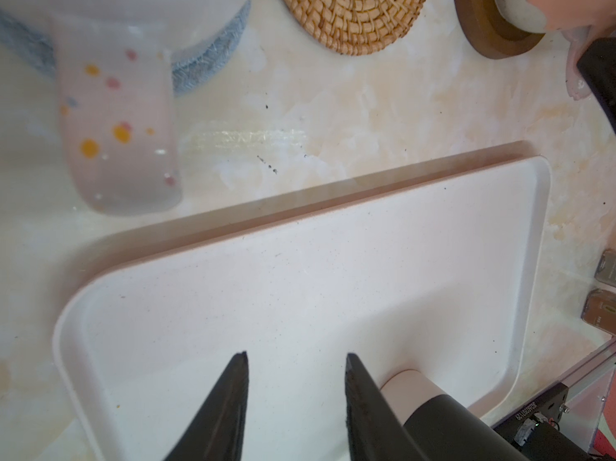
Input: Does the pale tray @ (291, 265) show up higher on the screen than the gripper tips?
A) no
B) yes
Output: B
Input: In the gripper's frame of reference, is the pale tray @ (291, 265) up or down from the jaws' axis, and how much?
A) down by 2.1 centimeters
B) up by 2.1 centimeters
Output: A
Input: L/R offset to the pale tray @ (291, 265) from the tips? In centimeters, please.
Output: left by 0.3 centimeters
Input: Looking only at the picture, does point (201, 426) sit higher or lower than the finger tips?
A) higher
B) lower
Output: B
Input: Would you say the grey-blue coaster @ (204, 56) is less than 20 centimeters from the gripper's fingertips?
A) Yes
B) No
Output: A
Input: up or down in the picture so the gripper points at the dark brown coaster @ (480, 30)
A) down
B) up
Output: B
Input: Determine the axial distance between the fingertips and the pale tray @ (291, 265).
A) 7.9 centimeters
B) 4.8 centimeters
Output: A
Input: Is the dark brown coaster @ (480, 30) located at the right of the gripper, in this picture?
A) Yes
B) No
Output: A
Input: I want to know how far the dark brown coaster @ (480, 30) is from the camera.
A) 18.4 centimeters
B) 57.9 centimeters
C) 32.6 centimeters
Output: A
